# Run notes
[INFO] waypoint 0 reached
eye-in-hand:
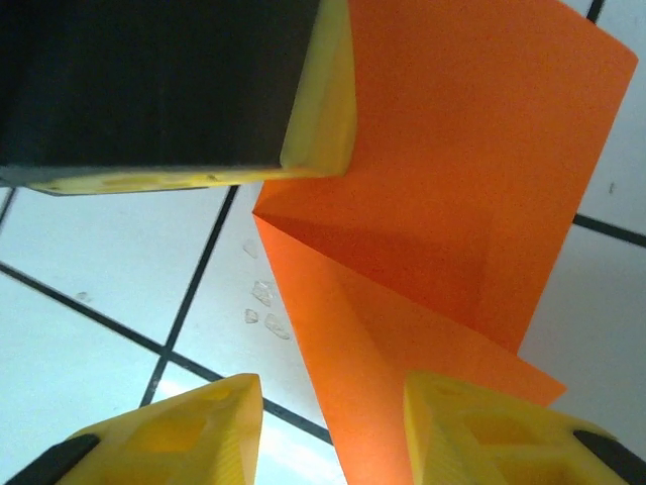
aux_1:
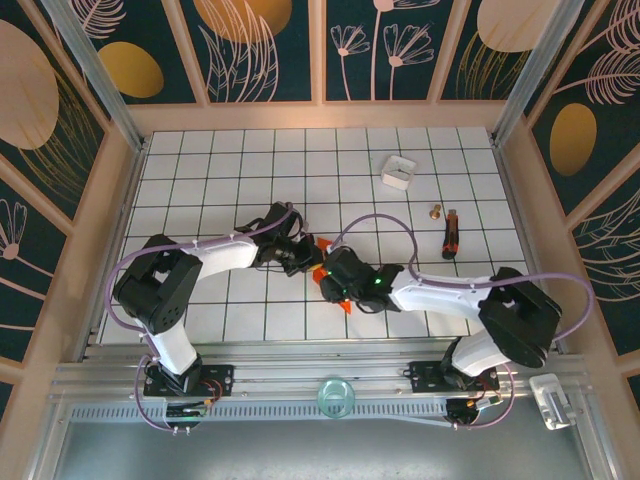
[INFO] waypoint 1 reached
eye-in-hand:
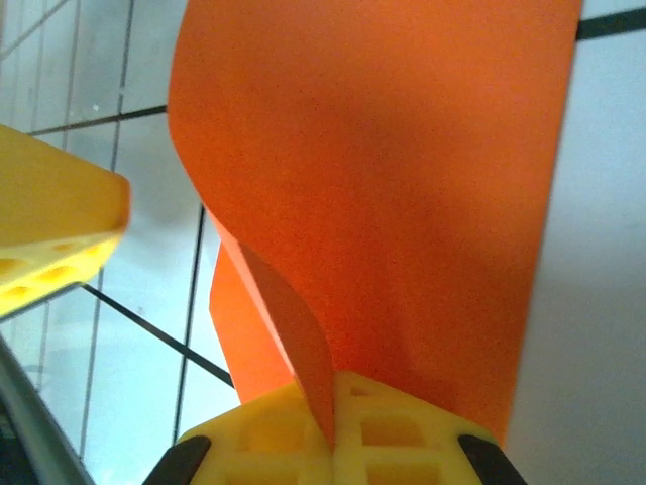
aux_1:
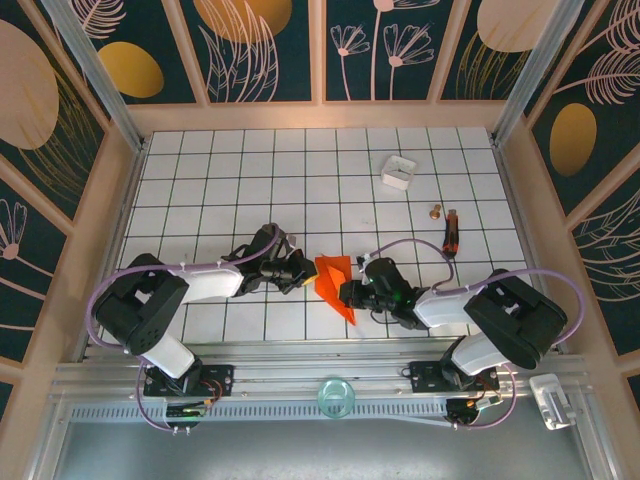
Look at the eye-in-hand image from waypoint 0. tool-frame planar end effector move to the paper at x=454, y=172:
right by 1.6 inches, up by 1.4 inches
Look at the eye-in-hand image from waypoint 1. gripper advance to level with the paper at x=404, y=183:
1.0 inches
